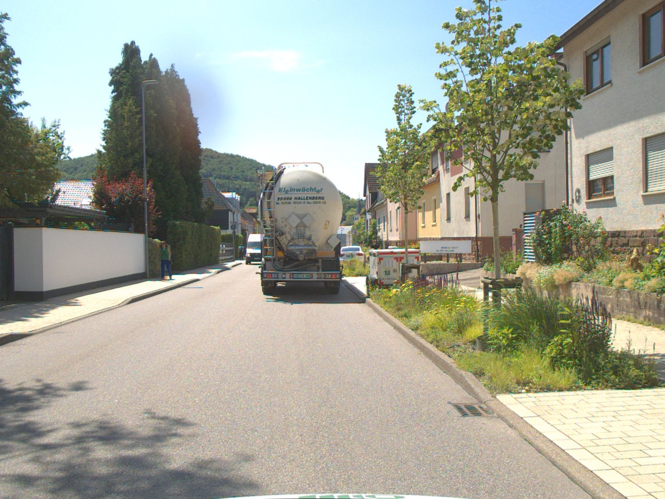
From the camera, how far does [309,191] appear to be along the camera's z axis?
62.8ft

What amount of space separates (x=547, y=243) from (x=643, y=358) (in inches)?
446

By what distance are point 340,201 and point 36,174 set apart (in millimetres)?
8656

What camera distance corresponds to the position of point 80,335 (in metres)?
11.7

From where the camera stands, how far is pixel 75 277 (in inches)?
782

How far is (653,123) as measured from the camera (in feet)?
53.6

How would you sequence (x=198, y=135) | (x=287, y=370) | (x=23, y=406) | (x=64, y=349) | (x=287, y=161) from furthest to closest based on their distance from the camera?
(x=198, y=135) → (x=287, y=161) → (x=64, y=349) → (x=287, y=370) → (x=23, y=406)

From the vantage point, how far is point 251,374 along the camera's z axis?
26.8 ft

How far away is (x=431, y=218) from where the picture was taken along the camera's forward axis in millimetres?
43671

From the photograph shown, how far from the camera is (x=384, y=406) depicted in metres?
6.60

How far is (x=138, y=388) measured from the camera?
7.23 metres

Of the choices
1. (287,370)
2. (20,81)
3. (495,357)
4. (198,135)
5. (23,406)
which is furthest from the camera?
(198,135)

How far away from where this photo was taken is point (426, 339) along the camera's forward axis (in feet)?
34.1

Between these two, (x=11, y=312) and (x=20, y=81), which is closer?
(x=11, y=312)

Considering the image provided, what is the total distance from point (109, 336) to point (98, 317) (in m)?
3.41

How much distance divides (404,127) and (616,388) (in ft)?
36.2

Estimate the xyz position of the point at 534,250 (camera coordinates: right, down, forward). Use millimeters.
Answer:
(5085, 21, 17039)

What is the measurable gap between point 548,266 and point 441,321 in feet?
19.7

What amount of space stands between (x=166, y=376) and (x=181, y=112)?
40.8m

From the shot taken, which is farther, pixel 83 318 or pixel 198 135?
pixel 198 135

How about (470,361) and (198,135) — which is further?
(198,135)

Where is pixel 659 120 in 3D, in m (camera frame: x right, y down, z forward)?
(7.75, -2.91, 16.08)

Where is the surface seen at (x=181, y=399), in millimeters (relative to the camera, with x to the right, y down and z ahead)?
(-1521, 1440, 6717)
